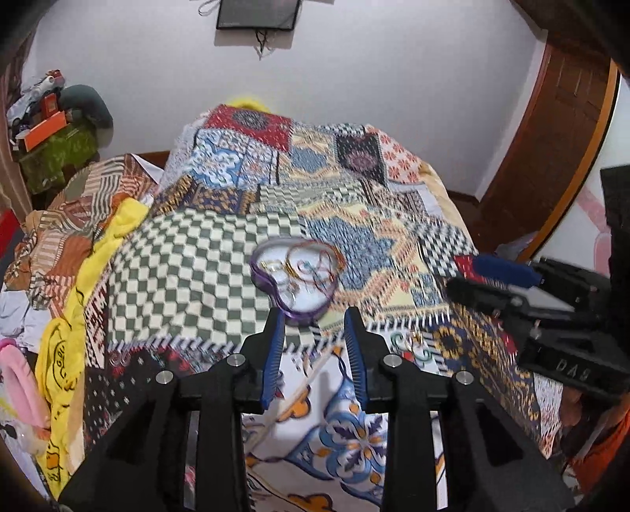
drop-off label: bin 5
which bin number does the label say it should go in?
it should go in bin 5.

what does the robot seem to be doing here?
it looks like it's handling or sorting some jewelry-like rings around a small dish.

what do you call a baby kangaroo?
a joey

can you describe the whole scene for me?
a gripper's two dark fingers point toward a bed with a busy patchwork cover, where a purple heart-shaped dish holds several thin rings or bangles. crumpled fabrics are piled on the left, and another black gripper reaches in from the right. there's a pale wall behind and a brown door on the right.

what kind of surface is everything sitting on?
it's a bed covered with a colorful patchwork-print cloth.

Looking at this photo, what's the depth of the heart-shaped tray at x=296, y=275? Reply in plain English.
About 25.9 centimetres from the camera.

